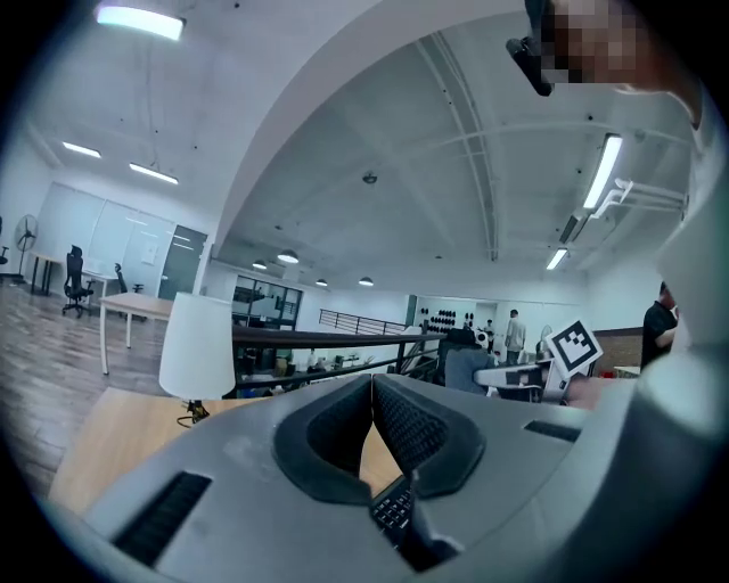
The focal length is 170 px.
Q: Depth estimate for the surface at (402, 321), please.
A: 5.85 metres
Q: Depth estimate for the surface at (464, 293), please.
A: 4.75 metres
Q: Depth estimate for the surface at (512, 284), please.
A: 4.07 metres
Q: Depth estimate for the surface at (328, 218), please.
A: 3.95 metres
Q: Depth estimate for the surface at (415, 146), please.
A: 1.90 metres
